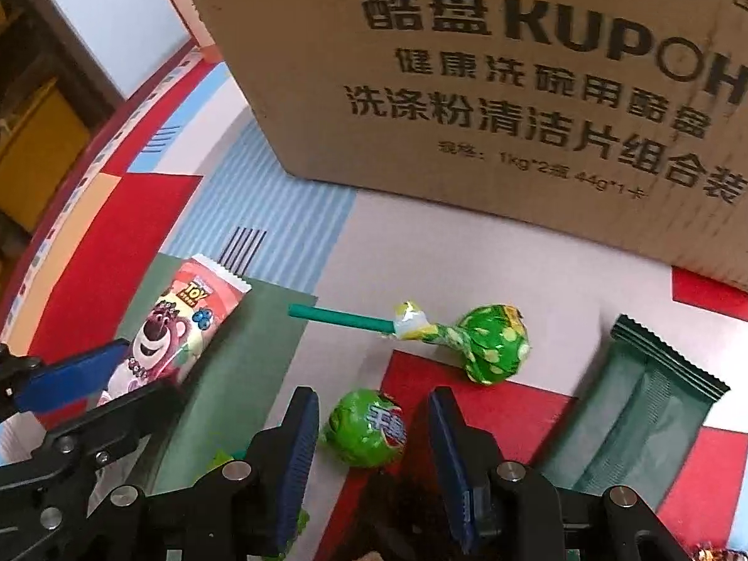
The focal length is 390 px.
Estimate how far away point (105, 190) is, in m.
0.24
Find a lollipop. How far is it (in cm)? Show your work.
Pixel: (367, 427)
Endpoints: (342, 460), (392, 401)
Span in pixels = √((392 − 342)² + (460 − 401)²) = 77 px
Actual span ≈ 2.3 cm
Distance = focal length × actual span ÷ span in pixels = 390 × 2.3 ÷ 77 = 11.6 cm
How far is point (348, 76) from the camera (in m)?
0.11
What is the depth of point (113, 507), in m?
0.06
